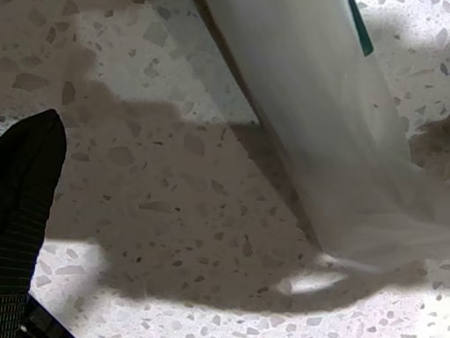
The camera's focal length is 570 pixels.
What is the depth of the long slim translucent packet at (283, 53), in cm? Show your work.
Actual size ≈ 2.7 cm
Endpoints: (241, 76), (360, 14)
Apparent size = √((360 - 241)² + (76 - 14)²) = 134 px
Depth = focal length × actual size / apparent size = 570 × 2.7 / 134 = 11.5 cm
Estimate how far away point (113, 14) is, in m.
0.123
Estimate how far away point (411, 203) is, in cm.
13.3
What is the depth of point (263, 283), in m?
0.156
